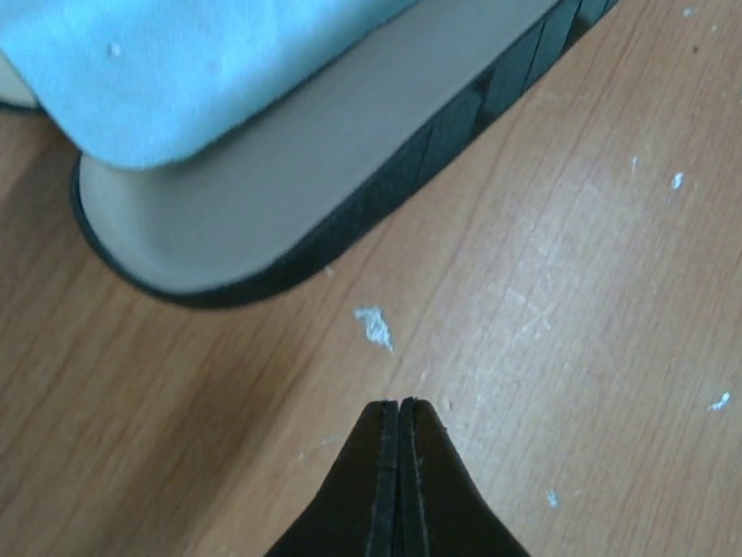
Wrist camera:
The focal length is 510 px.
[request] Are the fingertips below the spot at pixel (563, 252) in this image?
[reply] Yes.
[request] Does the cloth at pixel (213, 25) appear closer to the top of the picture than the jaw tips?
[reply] Yes.
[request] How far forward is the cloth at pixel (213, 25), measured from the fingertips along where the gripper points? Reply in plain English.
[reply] Only counting the approach direction, the cloth at pixel (213, 25) is forward of the fingertip plane by 3.7 centimetres.
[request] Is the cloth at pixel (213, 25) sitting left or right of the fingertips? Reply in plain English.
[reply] The cloth at pixel (213, 25) is positioned to the gripper's left.
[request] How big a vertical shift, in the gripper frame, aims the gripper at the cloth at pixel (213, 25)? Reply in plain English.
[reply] In the gripper frame, the vertical correction needed to align with the cloth at pixel (213, 25) is 6.9 centimetres up.
